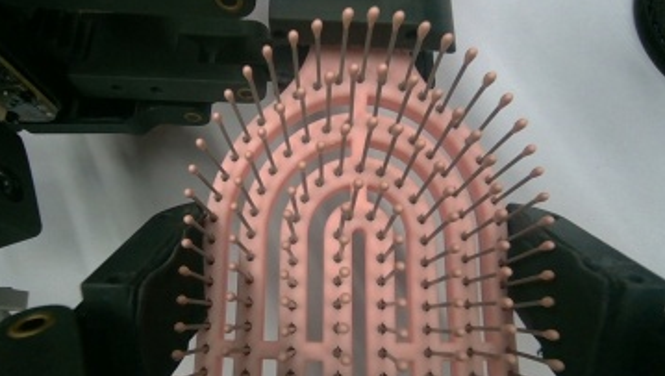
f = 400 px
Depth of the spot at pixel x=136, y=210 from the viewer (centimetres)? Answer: Estimated at 15.0 centimetres.
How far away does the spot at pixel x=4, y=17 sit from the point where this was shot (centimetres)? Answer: Looks like 8.9 centimetres.
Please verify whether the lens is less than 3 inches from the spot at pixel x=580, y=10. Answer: No
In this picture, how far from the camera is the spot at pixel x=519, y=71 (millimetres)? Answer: Roughly 154 millimetres.
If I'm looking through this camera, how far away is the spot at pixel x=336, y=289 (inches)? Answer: Roughly 3.2 inches.
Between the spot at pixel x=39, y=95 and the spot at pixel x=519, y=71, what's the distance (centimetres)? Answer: roughly 15.5 centimetres
